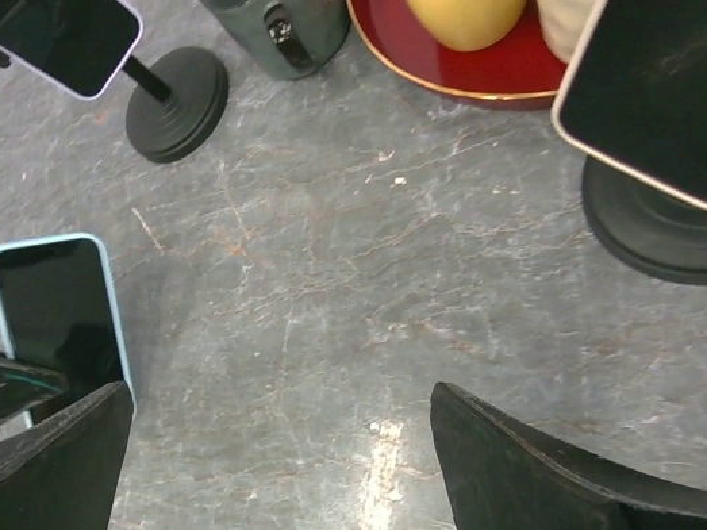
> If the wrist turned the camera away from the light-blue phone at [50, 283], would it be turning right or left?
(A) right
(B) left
A
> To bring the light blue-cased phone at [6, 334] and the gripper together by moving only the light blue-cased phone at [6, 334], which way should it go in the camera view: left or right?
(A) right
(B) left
A
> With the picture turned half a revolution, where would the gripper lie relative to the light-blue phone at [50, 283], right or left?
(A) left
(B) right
A
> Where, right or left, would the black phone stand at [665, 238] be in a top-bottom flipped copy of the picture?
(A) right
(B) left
A
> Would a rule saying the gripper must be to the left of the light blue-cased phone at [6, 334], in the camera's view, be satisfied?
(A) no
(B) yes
A
